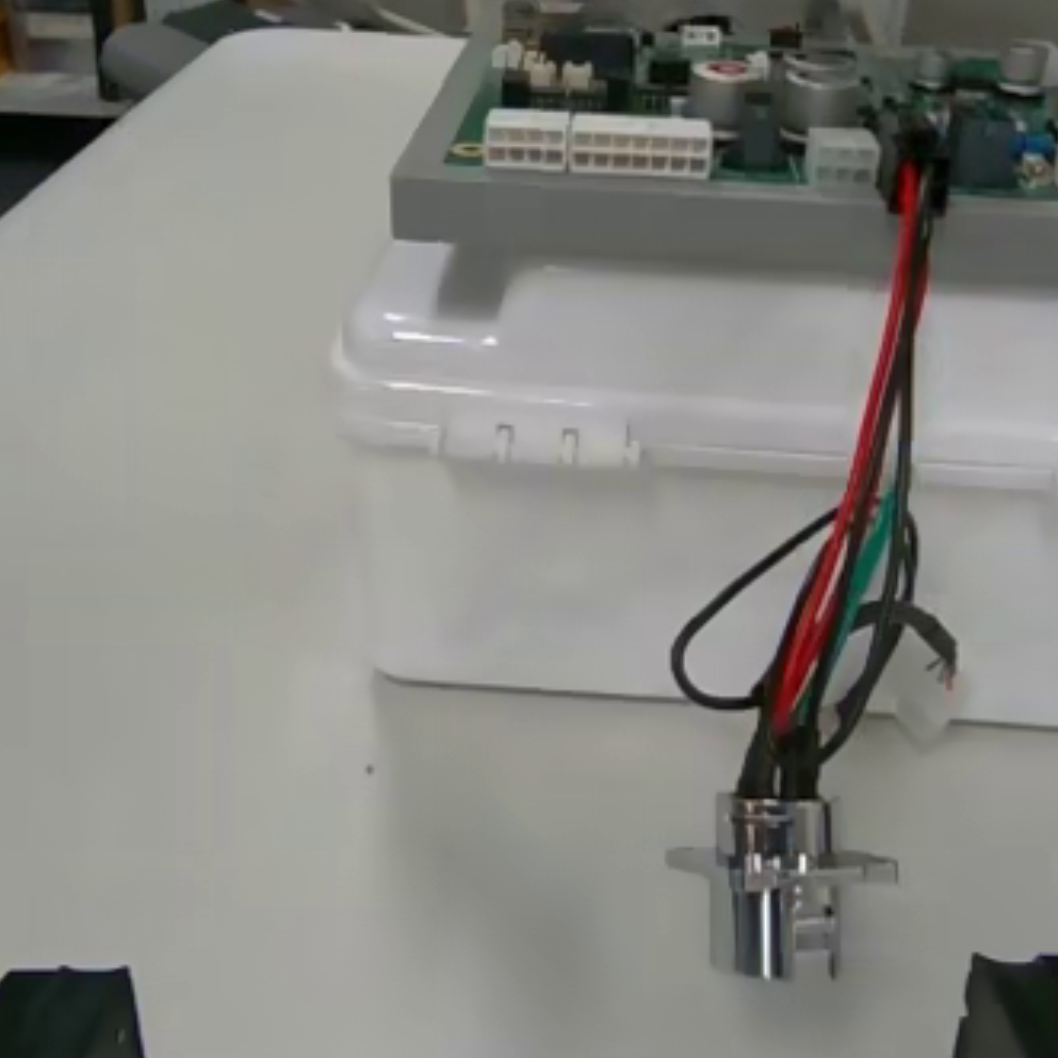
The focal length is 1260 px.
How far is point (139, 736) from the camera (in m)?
0.319
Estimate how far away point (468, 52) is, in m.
0.366
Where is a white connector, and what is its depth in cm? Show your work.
Pixel: (631, 145)
Edges: (569, 141), (710, 150)
Size in the image = sqrt((710 - 569)^2 + (150 - 141)^2) = 141 px
True size ≈ 3.2 cm
Depth = focal length * true size / size in the image = 1260 * 3.2 / 141 = 28.6 cm
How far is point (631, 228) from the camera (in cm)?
28.0
